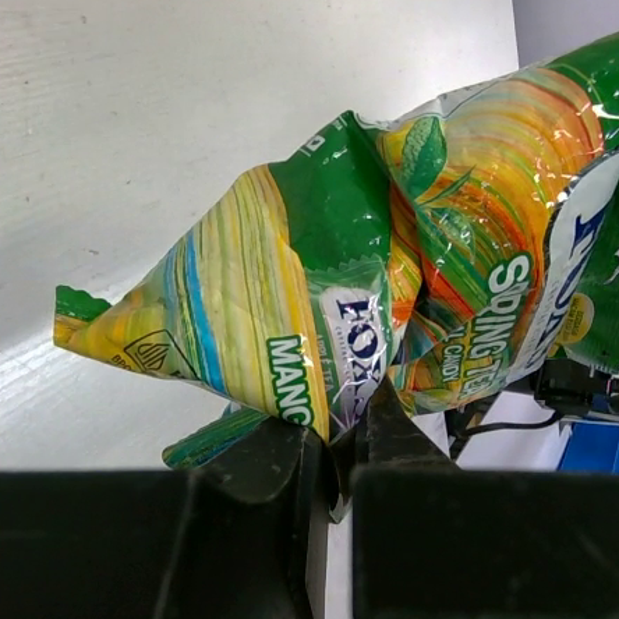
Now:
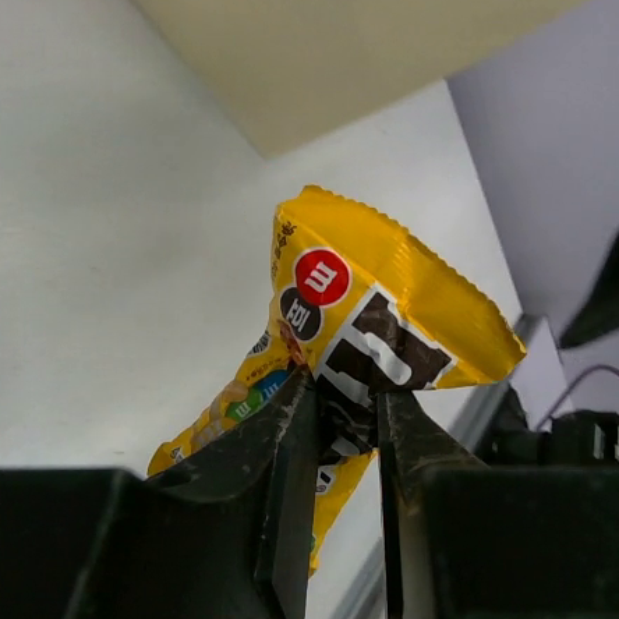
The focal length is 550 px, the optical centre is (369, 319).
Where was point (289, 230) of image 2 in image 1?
moved
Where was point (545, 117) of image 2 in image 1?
[607, 8]
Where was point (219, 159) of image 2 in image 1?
out of view
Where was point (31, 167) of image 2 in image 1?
out of view
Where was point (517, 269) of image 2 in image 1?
hidden
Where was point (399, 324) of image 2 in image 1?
moved
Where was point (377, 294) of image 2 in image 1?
moved
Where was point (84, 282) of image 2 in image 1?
[71, 33]
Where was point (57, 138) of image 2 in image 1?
out of view
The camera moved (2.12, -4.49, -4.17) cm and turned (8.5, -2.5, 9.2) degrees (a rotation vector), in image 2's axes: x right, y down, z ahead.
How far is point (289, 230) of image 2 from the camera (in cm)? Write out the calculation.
Match in image 1: it moved, so can't triangulate
Depth by eye: about 13.1 cm
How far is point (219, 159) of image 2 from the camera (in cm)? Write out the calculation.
Match in image 1: out of view, so can't triangulate
Depth by eye: about 37.6 cm
